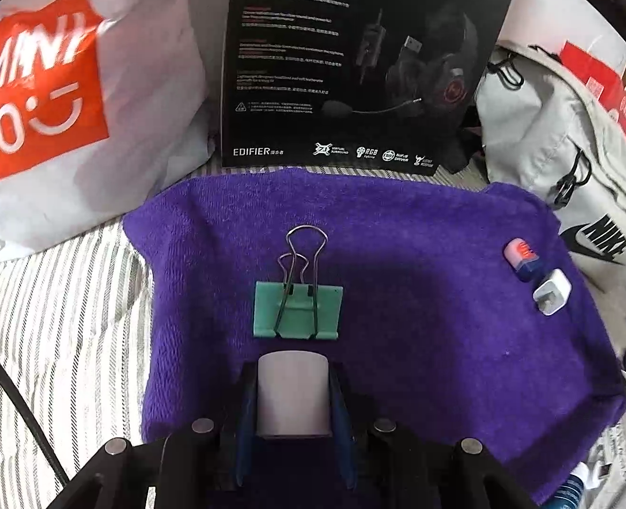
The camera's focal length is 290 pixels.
Q: Depth check: which is nearer the camera, the surface at (174, 252) or the surface at (322, 213)?
A: Measured from the camera, the closer of the surface at (174, 252) and the surface at (322, 213) is the surface at (174, 252).
Q: How far does the surface at (322, 73) lie from the point of view of this shot?
A: The photo places the surface at (322, 73) at a depth of 17.6 cm.
Q: is the surface at (464, 406) further away than 20 cm from cam
True or false?
A: False.
Q: Now find how far the surface at (208, 179) is from the surface at (322, 213).
A: As the crow flies, the surface at (322, 213) to the surface at (208, 179) is 6.9 cm.
Q: From this vantage point, how far off is the surface at (438, 287)?
A: Relative to the camera, the surface at (438, 287) sits at a depth of 17.7 cm.
Q: Give me the depth of the surface at (208, 179).
A: In camera coordinates, the surface at (208, 179) has a depth of 15.1 cm.
